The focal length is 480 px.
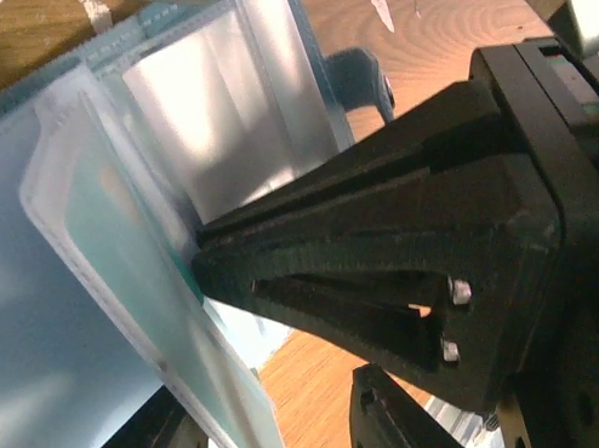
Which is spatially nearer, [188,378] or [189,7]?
[188,378]

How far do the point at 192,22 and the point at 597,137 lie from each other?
93mm

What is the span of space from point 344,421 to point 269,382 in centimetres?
5.9

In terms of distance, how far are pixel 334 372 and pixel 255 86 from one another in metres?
0.12

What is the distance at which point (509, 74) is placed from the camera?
111 millimetres

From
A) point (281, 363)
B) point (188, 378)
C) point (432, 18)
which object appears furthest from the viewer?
point (432, 18)

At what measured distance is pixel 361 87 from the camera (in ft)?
0.50

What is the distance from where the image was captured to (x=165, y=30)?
113mm

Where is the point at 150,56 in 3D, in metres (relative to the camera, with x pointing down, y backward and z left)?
(-0.040, -0.110, 0.035)

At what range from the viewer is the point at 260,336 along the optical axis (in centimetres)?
15.1

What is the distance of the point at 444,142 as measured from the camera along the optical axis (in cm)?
10.6

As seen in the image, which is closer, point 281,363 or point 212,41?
point 212,41

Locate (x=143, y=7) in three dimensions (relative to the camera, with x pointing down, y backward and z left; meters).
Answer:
(-0.052, -0.112, 0.037)

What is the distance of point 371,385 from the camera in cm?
8.3

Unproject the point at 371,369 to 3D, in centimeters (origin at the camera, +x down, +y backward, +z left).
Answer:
(2.7, -8.9, -1.3)

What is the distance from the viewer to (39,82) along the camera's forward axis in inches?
3.70

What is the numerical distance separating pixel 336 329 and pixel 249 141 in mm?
56

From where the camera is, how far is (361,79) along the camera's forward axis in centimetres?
15.1

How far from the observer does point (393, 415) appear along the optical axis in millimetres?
71

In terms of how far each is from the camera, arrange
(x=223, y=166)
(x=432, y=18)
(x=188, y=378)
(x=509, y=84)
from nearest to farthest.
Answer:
(x=188, y=378)
(x=509, y=84)
(x=223, y=166)
(x=432, y=18)

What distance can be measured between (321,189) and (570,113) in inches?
2.10

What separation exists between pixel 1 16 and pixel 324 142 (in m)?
0.09

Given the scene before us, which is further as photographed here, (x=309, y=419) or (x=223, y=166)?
(x=309, y=419)
